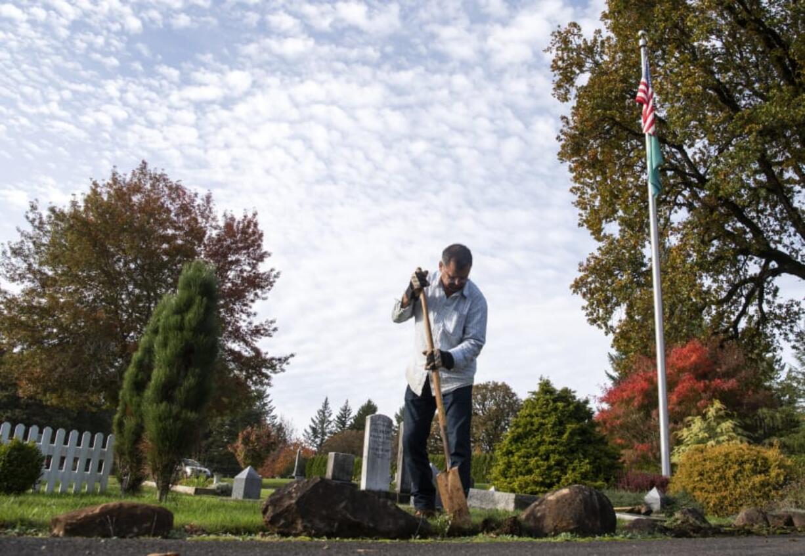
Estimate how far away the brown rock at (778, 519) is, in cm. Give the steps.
Edge pixels: (768, 521), (792, 519)
True size ≈ 25.4 cm
Size in pixels = √((792 − 768)² + (521 − 519)²) = 24 px
Focal length ≈ 640 px
Depth = focal length × true size / size in pixels = 640 × 25.4 / 24 = 677.3 cm
